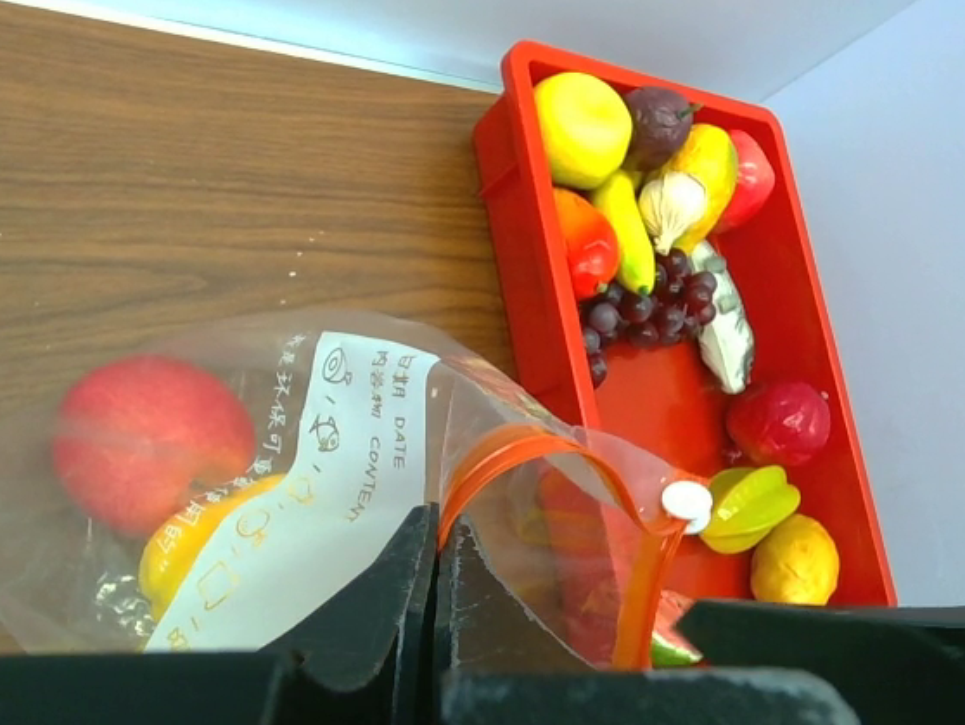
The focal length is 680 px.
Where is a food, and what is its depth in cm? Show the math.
Location: (585, 123)
Edge pixels: (575, 74), (598, 184)
Size in pixels = √((598 − 575)² + (184 − 74)²) = 112 px
True size ≈ 6.9 cm
Distance from the camera = focal length × true size ÷ size in pixels = 680 × 6.9 ÷ 112 = 41.9 cm
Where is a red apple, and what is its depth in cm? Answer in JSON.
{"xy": [151, 426], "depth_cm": 28.5}
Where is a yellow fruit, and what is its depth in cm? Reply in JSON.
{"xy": [708, 156], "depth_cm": 47.8}
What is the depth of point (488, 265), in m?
0.470
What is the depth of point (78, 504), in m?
0.285
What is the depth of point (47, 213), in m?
0.326
